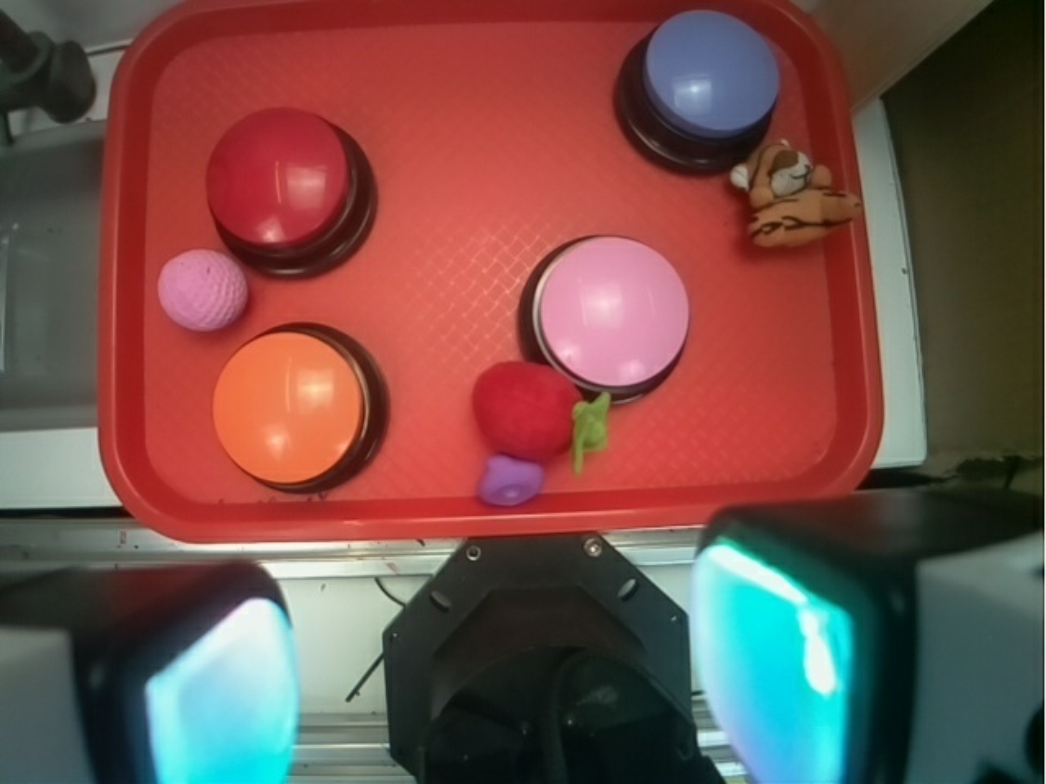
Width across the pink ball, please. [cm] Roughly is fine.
Around 4 cm, I'd say.
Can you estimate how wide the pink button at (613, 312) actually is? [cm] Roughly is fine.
I'd say 8 cm.
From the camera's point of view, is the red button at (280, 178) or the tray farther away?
That's the tray.
